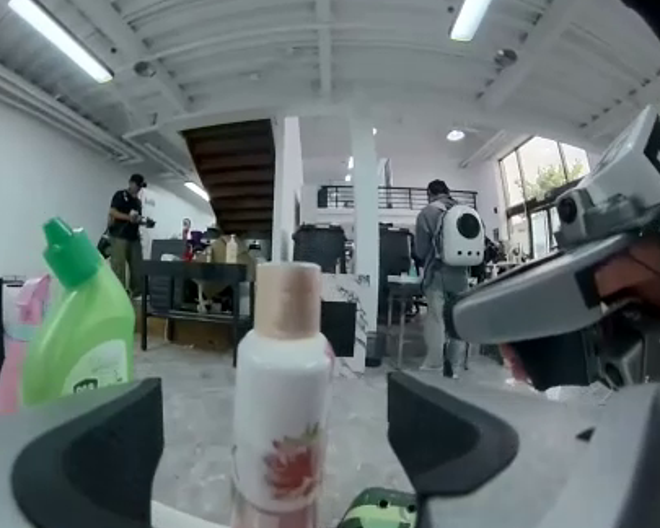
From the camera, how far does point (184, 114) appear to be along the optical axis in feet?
8.08

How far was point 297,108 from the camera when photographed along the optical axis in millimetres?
2603

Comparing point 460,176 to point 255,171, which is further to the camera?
point 460,176

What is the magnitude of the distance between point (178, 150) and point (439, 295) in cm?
440.6

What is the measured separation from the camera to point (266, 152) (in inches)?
137.87

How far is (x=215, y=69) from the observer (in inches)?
81.50

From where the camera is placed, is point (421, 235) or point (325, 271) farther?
point (325, 271)

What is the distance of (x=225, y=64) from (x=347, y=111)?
4.912ft

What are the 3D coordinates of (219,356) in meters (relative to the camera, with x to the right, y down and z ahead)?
(-1.119, 0.974, 2.268)

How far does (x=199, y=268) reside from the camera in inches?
76.22

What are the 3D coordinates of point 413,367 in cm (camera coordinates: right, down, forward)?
(80.2, 96.3, 221.9)

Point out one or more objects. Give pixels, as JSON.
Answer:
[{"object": "bottle", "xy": [276, 437]}]

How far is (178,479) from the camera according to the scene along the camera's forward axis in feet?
2.38

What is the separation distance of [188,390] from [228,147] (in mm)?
3342

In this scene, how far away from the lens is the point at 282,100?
2503mm

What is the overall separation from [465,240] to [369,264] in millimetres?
971

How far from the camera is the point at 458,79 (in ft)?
7.84

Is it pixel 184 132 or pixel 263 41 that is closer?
pixel 263 41
